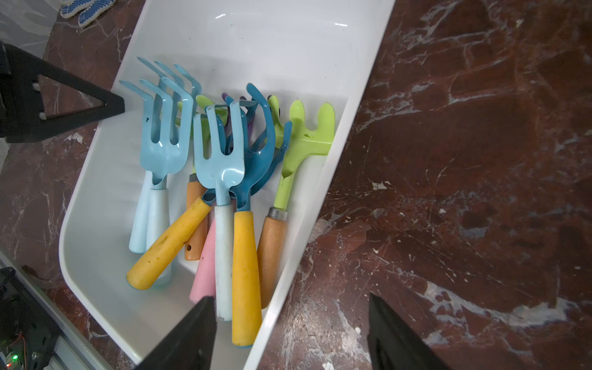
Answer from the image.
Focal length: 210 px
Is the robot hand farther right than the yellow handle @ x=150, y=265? Yes
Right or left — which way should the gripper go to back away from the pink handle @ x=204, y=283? right
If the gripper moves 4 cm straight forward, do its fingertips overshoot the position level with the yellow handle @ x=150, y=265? No
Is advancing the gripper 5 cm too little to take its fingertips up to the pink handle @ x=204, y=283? Yes
